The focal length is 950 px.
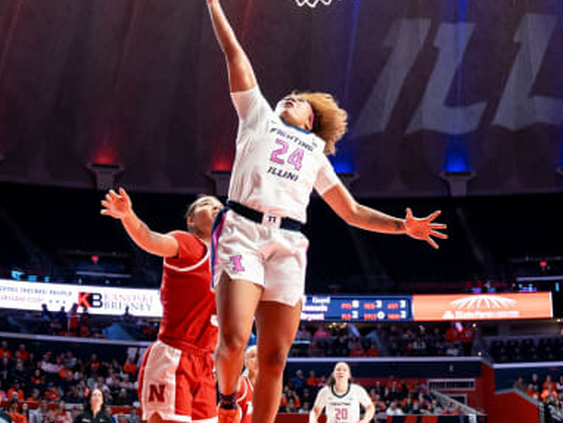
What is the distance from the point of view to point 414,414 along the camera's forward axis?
3222 centimetres

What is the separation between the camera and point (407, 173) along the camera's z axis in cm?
3973

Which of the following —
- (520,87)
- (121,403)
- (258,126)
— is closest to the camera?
(258,126)

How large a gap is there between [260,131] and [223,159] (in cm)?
3266

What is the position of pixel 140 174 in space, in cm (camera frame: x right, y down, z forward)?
(-569, -149, 3846)

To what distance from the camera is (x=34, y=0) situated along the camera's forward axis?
3227 centimetres

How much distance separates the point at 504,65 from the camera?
1383 inches

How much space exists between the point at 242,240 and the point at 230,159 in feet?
108

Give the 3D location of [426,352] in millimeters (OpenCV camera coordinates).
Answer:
(5931, 5779, 38403)

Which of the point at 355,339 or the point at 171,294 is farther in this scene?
the point at 355,339

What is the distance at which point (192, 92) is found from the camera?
36644 mm

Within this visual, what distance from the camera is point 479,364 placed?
38.2 meters

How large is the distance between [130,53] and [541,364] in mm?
19750

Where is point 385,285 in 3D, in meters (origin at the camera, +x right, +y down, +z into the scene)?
(4.51, 3.20, 40.86)

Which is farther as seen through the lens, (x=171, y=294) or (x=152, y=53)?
(x=152, y=53)

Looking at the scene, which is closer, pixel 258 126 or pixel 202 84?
pixel 258 126

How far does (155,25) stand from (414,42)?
9375mm

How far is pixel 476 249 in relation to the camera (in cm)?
4116

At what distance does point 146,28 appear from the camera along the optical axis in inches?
1332

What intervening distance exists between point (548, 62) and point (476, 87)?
110 inches

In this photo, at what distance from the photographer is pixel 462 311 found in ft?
129

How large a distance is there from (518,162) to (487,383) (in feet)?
30.2

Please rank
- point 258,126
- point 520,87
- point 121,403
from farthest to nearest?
point 520,87, point 121,403, point 258,126
